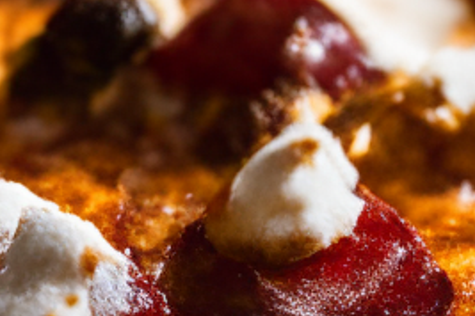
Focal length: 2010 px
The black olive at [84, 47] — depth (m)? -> The range from the camera to the black olive at [84, 47] is 0.309 metres.
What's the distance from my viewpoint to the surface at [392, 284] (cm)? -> The distance from the camera to the surface at [392, 284] is 27.5 centimetres.
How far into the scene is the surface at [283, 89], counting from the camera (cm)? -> In this image, the depth of the surface at [283, 89] is roughly 30.4 centimetres.
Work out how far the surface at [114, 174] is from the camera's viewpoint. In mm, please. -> Looking through the camera, the surface at [114, 174] is about 300 millimetres away.
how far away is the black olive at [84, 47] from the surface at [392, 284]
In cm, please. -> The direct distance between the surface at [392, 284] and the black olive at [84, 47] works out to 6.7 centimetres.
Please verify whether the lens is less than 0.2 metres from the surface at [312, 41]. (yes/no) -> no
